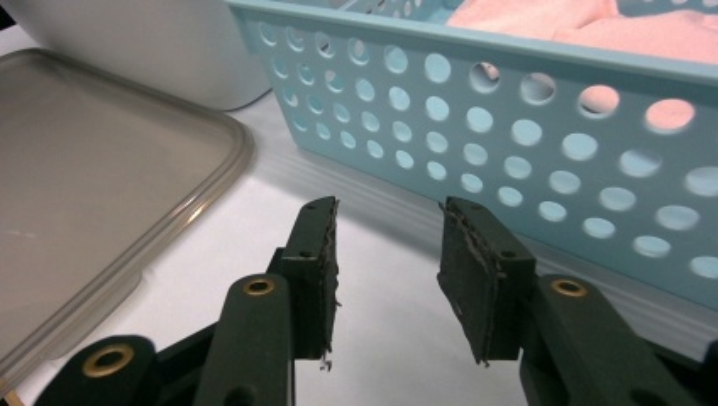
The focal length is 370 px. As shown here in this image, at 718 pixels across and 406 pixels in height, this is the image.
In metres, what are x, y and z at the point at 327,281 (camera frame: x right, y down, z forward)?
(-0.006, 0.017, 0.080)

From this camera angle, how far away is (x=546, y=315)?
0.063 meters

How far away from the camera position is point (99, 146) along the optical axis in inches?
9.14

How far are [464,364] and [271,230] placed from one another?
99mm

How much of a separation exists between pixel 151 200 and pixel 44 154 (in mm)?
105

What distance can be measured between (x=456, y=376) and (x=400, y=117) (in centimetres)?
9.3

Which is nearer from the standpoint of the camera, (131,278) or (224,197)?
(131,278)

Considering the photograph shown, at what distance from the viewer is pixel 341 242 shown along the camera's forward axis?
0.161m

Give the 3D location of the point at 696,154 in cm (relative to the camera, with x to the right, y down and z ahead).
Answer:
(8.2, -1.2, 8.9)

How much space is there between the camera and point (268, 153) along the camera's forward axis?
0.207 metres

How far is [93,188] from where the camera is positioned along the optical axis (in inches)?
8.10

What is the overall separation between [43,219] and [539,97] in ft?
0.792

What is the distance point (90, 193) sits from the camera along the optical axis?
203 mm

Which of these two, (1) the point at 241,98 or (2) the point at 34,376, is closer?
(2) the point at 34,376

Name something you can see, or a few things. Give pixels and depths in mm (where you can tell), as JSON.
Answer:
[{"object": "pale tabletop", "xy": [381, 337], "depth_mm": 132}, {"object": "perforated blue basket", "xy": [508, 134], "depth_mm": 116}, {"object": "clear lid", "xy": [93, 195]}]

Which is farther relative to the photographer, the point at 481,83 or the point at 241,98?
the point at 241,98

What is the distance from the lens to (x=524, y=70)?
0.097 meters

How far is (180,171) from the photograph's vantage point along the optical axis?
0.205 meters
